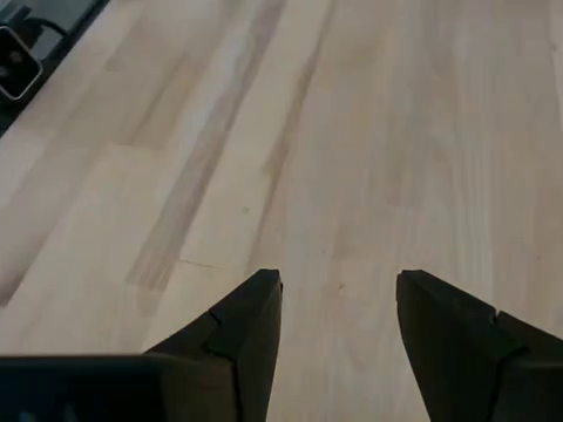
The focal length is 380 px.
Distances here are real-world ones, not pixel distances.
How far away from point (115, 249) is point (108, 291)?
2.8 centimetres

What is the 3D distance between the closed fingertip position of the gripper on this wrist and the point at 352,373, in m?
0.109

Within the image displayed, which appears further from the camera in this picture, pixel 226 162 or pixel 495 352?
pixel 226 162

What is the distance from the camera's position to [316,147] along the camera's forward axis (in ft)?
0.895

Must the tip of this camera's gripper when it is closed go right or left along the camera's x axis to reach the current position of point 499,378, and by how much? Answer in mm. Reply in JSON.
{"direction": "right", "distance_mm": 18}

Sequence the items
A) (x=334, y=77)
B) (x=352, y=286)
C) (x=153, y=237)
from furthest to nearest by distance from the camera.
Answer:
1. (x=334, y=77)
2. (x=153, y=237)
3. (x=352, y=286)

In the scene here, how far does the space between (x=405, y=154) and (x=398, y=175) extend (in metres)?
0.019

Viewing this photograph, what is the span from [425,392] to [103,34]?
406mm

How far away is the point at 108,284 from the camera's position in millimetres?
236

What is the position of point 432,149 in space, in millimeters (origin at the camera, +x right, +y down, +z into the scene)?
(105, -43, 260)

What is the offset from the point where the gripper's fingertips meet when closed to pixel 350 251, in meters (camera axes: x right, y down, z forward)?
(0.025, 0.005, 0.121)

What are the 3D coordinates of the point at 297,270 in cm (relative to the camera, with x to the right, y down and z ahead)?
(1.0, 3.5, 22.7)

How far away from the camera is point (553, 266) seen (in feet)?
0.686

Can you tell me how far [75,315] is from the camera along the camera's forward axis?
22.8cm

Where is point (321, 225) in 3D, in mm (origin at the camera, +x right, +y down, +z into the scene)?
(26, 9, 240)

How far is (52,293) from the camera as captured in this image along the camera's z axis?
0.237 metres

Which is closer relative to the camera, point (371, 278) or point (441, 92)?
point (371, 278)

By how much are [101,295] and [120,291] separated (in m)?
0.011

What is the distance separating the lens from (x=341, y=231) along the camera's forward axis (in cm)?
23.7

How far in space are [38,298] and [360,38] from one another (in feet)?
1.021

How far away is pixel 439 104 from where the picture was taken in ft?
0.920

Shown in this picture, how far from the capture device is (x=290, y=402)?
7.51 inches

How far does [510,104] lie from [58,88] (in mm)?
367

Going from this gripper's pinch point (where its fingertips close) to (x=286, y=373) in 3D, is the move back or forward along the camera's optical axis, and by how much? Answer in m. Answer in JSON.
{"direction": "forward", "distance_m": 0.090}

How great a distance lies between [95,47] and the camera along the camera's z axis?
0.360 m

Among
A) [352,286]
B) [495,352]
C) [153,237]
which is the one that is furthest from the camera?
[153,237]

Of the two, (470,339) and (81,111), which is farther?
(81,111)
